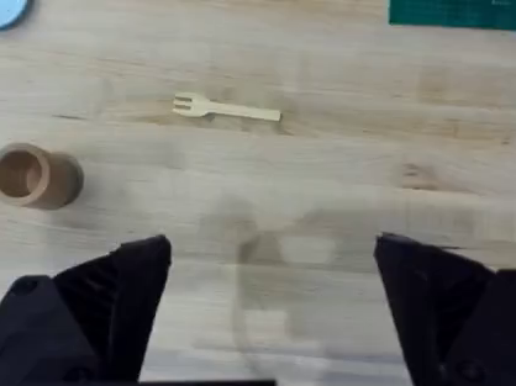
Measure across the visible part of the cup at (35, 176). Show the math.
Actual size ≈ 5.5 cm
Edge pixels: (31, 208), (40, 148)
Size in the image = √((40 - 31)² + (208 - 148)²) = 61 px
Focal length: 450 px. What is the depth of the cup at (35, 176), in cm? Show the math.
Distance = focal length · actual size / size in the image = 450 · 5.5 / 61 = 40.6 cm
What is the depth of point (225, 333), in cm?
46.3
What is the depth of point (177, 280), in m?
0.465
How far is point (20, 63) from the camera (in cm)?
47.5
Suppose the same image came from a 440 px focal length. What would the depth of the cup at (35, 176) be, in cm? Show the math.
Distance = focal length · actual size / size in the image = 440 · 5.5 / 61 = 39.7 cm
